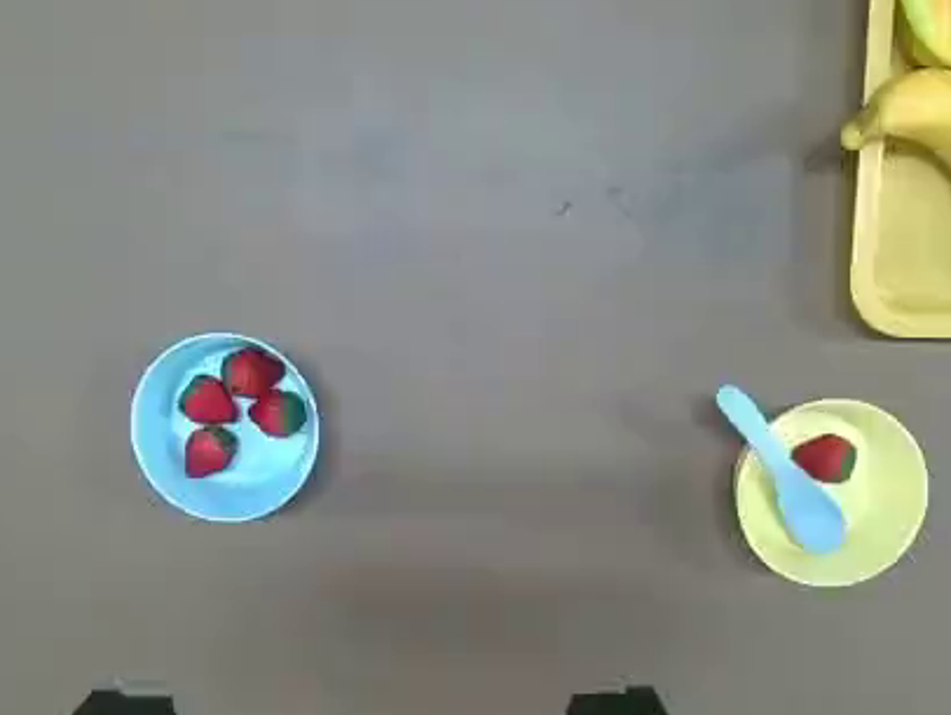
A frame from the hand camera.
Q: Any idea how wide the blue bowl seen at (x=270, y=470) is?
[a] 16.6 cm
[b] 11.8 cm
[c] 23.3 cm
A: b
Q: Need depth of the blue bowl seen at (x=270, y=470) from the camera.
[a] 85.5 cm
[b] 121.4 cm
[c] 60.2 cm
A: c
Q: distance from camera to the yellow bowl seen at (x=884, y=495)?
[a] 57.9 cm
[b] 81.7 cm
[c] 41.0 cm
A: a
Q: What distance is the strawberry seen at (x=279, y=413) from the camera at?
[a] 82.1 cm
[b] 117.6 cm
[c] 40.0 cm
[d] 57.3 cm
A: d
